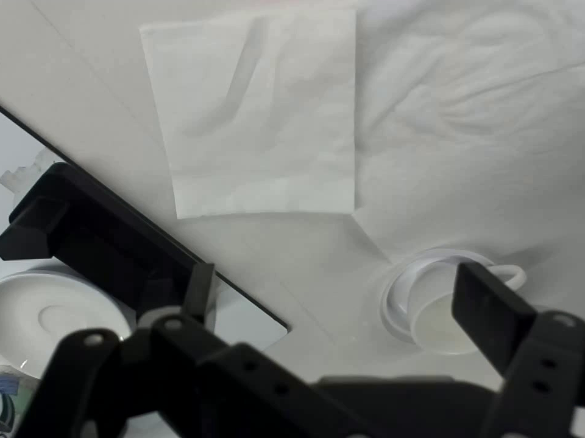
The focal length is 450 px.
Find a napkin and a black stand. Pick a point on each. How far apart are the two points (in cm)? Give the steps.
Napkin: at (262, 116), depth ≈ 27.9 cm
Black stand: at (104, 250), depth ≈ 31.4 cm
Gap across the image ≈ 14.0 cm
Depth gap = 31.4 − 27.9 = 3.5 cm
Distance = √(gap across the image² + depth gap²) = √(14.0² + 3.5²) = 14.4 cm
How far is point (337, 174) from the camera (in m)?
0.296
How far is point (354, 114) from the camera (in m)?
0.274
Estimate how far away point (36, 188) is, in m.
0.289
